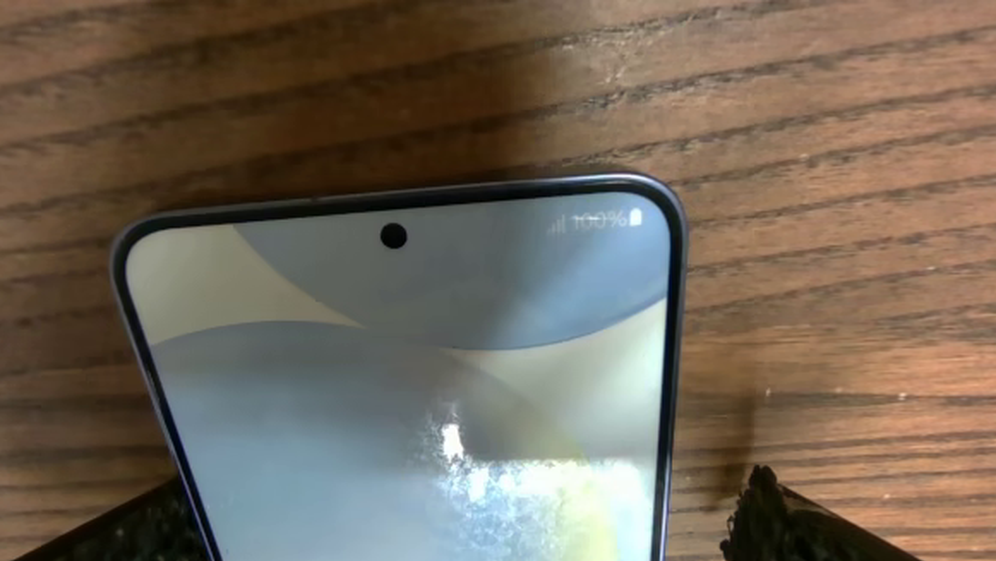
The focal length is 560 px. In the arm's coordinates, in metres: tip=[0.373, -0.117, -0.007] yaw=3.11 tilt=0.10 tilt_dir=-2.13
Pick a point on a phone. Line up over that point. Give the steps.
Phone: at (405, 343)
Where the gripper would land: (475, 507)
Error right in the image ≈ -0.010 m
Error up in the image ≈ 0.033 m
Image right, in the arm's axes = (cos(yaw), sin(yaw)) = (cos(3.11), sin(3.11)) = (-1.000, 0.032)
Image up, in the arm's axes = (-sin(yaw), cos(yaw)) = (-0.032, -1.000)
Move = error right * image right + error up * image up = -0.010 * (-1.000, 0.032) + 0.033 * (-0.032, -1.000) = (0.009, -0.033) m
Target = tip + move = (0.373, -0.117) + (0.009, -0.033) = (0.382, -0.150) m
Length of the move = sqrt(0.009^2 + (-0.033)^2) = 0.034 m
Lined up to begin with (within 0.02 m)? 0.034 >= 0.02, so no
